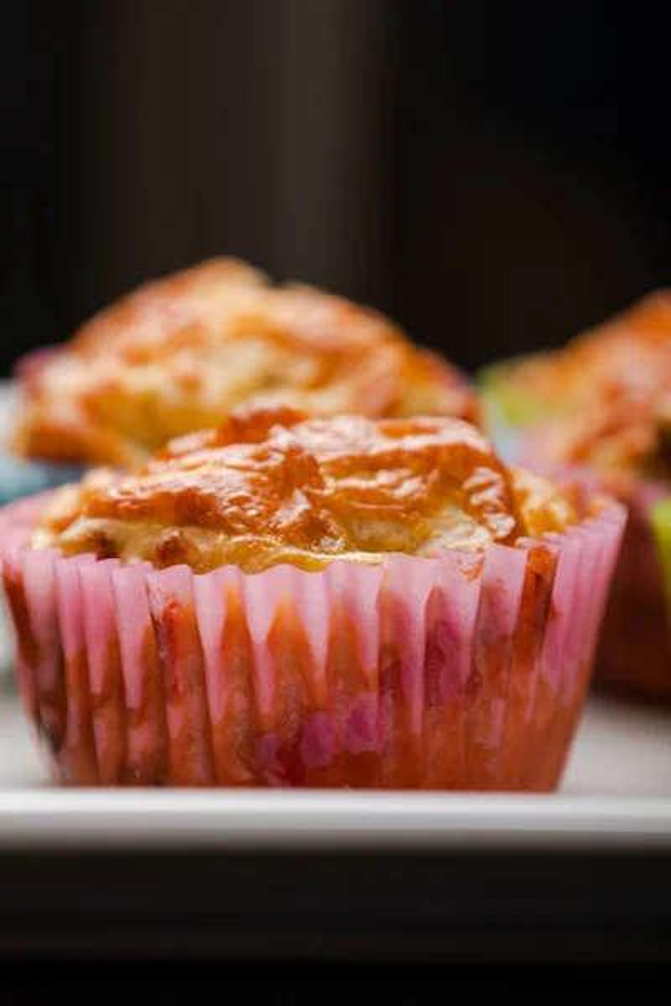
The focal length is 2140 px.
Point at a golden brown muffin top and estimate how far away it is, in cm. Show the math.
Pixel: (306, 497)
Edges: (49, 507), (567, 497)
Apparent span = √((567 - 49)² + (507 - 497)²) = 518 px
Real span ≈ 5.7 cm
Distance = focal length × real span / apparent span = 2140 × 5.7 / 518 = 23.5 cm
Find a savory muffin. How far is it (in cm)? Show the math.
Pixel: (220, 366)
Edges: (22, 386), (455, 369)
Apparent span = √((455 - 22)² + (386 - 369)²) = 433 px
Real span ≈ 6.7 cm
Distance = focal length × real span / apparent span = 2140 × 6.7 / 433 = 33.1 cm
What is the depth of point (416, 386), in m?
0.33
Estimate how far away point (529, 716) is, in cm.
23.7
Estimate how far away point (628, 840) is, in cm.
19.7
